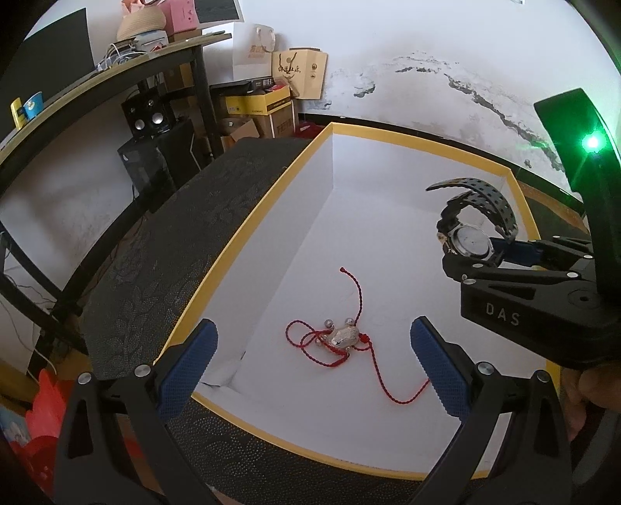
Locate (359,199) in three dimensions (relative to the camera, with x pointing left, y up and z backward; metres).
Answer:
(-0.069, 0.075, -0.331)

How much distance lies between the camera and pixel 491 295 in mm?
83

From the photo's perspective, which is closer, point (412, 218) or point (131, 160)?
point (412, 218)

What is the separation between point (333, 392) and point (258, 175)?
1.138ft

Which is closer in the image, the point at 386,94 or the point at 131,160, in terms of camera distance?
the point at 131,160

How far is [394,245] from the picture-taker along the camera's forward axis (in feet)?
0.904

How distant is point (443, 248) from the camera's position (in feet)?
0.557

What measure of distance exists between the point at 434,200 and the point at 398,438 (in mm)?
286

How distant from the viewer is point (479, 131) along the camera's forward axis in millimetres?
1095

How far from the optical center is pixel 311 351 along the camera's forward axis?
0.203 metres

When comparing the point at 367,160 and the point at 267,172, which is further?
the point at 267,172

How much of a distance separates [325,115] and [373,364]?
5.436 ft

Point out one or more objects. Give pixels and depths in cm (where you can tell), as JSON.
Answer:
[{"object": "black desk", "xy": [97, 82]}, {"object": "silver charm", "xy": [342, 336], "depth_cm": 20.3}, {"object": "watch", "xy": [472, 229]}]

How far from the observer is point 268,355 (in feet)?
0.662

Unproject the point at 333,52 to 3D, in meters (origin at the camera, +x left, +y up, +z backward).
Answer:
(-0.138, 1.237, -1.089)

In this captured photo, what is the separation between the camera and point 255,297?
0.201m

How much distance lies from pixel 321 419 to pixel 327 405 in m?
0.014

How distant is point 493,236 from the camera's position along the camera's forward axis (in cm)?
24.0
